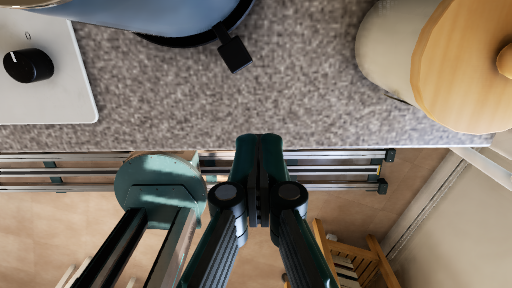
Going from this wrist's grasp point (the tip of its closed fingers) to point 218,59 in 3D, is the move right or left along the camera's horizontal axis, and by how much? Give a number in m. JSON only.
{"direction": "left", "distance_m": 0.045}

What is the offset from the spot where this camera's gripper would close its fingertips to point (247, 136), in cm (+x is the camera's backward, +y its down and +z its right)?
(0.0, -1.6, -0.6)

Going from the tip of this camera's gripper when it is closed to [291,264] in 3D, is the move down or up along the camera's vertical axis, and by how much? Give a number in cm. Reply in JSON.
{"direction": "down", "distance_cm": 2.8}

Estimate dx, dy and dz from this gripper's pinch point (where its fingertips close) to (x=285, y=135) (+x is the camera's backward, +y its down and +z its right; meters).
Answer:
(-0.204, -0.023, 0.037)

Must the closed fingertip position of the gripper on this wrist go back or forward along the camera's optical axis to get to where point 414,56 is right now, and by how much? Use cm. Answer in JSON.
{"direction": "forward", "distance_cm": 3.6}

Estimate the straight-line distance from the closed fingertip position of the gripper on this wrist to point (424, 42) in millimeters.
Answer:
132

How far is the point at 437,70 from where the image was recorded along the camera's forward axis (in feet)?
0.553

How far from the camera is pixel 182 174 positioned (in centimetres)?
117.5

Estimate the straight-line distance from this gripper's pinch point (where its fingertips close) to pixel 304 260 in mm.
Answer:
65

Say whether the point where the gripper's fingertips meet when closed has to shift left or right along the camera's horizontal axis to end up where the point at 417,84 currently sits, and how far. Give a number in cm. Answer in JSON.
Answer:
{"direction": "right", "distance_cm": 10.6}

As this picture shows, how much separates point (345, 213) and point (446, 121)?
1.484m

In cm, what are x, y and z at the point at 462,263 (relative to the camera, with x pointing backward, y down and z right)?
(-113.1, 51.9, 89.8)

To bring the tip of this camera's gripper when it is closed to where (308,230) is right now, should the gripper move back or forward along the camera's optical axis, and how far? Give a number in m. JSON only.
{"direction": "back", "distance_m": 0.042}

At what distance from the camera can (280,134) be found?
340mm

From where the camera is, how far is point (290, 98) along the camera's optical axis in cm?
31.9

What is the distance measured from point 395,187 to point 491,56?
1473 mm

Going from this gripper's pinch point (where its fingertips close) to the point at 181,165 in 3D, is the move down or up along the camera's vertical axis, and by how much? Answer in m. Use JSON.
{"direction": "down", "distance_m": 0.084}

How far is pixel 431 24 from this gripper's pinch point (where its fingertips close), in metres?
0.139

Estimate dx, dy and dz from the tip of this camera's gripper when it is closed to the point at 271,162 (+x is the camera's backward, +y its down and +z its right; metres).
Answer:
(0.019, -0.003, 0.005)

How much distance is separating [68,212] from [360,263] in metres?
1.762
